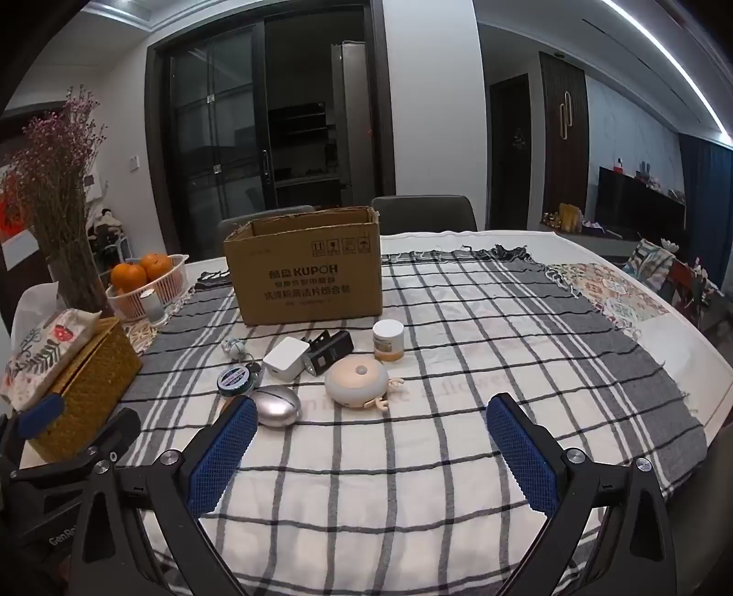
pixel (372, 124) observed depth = 147.4 centimetres
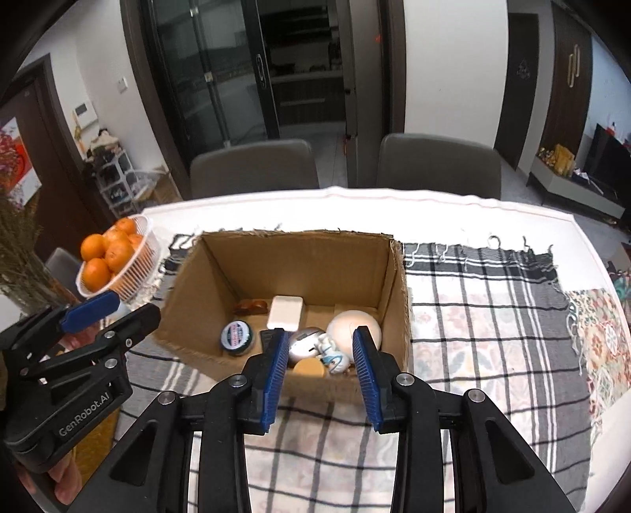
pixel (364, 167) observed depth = 159.5 centimetres
